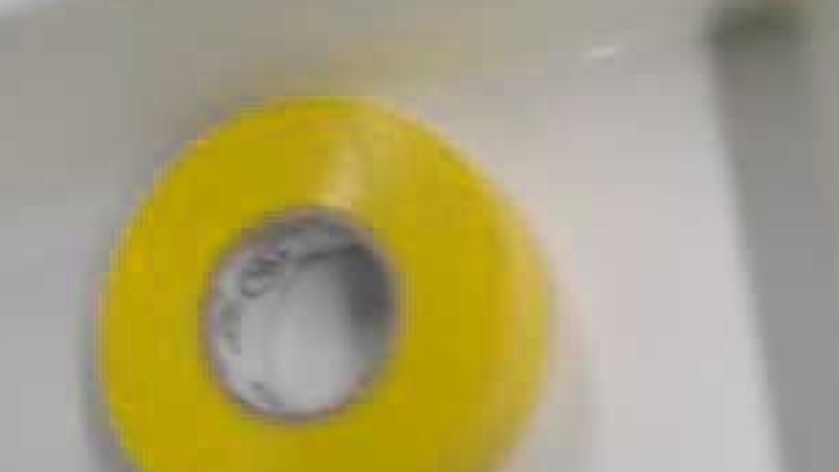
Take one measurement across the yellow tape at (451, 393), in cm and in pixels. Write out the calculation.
Real span ≈ 7.6 cm
Edges: (102, 318), (546, 318)
Span in pixels = 546 - 102 = 444 px
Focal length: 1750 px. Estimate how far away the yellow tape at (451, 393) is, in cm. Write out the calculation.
Distance = focal length * real span / span in pixels = 1750 * 7.6 / 444 = 30.0 cm
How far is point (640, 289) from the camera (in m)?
0.292
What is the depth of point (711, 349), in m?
0.288
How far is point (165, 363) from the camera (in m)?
0.290
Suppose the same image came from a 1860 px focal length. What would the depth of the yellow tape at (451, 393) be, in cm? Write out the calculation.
Distance = focal length * real span / span in pixels = 1860 * 7.6 / 444 = 31.8 cm
